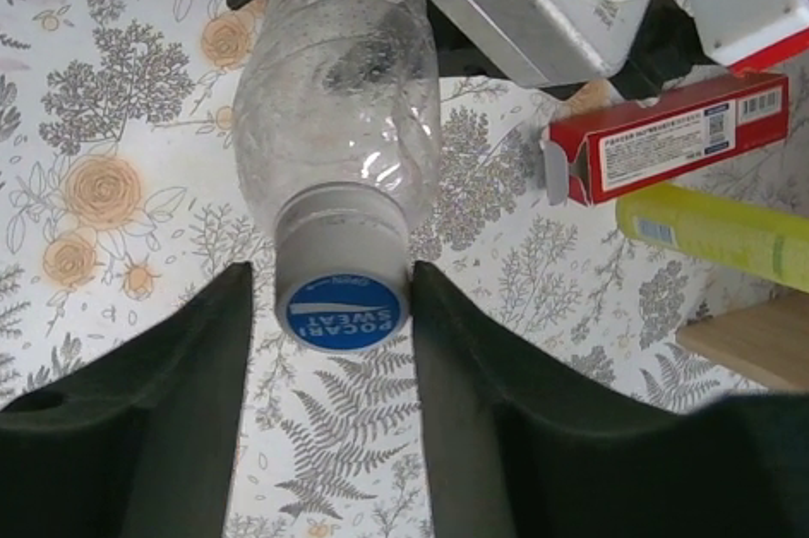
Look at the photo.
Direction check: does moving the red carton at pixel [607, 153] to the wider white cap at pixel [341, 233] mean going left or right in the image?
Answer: Left
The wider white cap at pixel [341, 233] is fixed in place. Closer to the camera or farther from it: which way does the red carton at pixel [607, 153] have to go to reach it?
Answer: Closer
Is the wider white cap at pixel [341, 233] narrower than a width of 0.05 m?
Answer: Yes
